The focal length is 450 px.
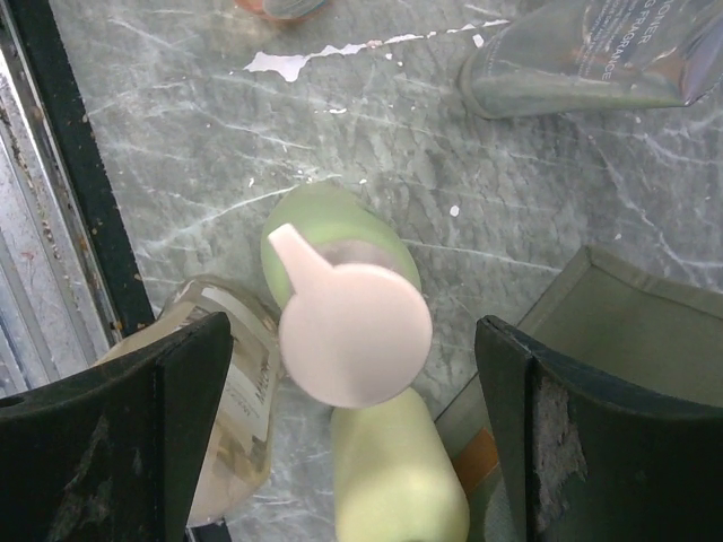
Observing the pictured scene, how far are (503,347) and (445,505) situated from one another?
15.6cm

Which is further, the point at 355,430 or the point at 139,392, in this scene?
the point at 355,430

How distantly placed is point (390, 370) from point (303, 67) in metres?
0.220

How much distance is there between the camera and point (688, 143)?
324mm

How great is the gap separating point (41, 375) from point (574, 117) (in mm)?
418

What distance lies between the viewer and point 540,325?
0.338m

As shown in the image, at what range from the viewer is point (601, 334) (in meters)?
0.292

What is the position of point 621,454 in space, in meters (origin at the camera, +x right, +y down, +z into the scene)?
(0.035, 0.026, 0.062)

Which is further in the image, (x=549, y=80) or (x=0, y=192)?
(x=0, y=192)

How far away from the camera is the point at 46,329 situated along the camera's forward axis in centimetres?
30.4

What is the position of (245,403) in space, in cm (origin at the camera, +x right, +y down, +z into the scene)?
(-5.9, 6.4, 21.0)

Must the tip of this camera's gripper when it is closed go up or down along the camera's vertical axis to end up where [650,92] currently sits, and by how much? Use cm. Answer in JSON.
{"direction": "up", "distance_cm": 7.0}

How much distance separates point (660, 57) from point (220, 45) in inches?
9.49

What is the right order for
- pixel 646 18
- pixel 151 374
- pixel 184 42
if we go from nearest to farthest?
pixel 151 374 → pixel 646 18 → pixel 184 42

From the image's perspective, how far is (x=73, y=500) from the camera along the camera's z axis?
0.072 m

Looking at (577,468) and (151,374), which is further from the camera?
(151,374)

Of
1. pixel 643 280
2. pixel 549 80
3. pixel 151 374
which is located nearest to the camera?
pixel 151 374

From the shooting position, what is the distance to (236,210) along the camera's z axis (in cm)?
30.0

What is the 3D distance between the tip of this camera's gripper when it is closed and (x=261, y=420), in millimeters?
100

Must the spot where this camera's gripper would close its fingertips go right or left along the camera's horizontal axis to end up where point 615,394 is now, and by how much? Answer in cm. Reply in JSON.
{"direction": "right", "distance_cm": 4.6}

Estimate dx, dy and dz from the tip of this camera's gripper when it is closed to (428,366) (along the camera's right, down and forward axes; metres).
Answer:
(0.049, 0.060, 0.196)

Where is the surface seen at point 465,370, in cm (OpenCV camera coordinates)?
(7.6, 8.1, 35.0)

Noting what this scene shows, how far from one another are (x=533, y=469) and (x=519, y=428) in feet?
0.034

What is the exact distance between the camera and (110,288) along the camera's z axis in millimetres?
312

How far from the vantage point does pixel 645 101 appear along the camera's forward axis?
0.445 ft

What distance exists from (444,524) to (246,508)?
0.659 feet

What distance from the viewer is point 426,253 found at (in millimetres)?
322
